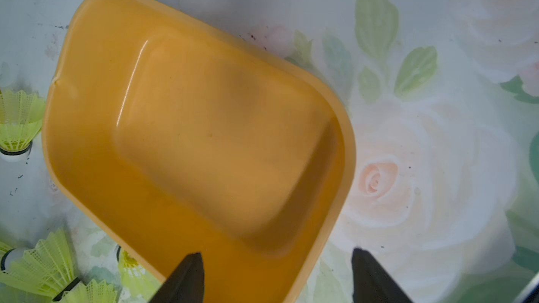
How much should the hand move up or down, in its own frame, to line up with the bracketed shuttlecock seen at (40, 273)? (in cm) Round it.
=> For the arm to point straight at the bracketed shuttlecock seen at (40, 273), its up/down shift in the gripper's frame is 18 centimeters down.
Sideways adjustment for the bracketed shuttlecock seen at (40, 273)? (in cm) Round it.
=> For the bracketed shuttlecock seen at (40, 273): 25 centimeters to the left.
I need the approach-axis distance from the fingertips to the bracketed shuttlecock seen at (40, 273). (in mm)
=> Close to 113 millimeters.
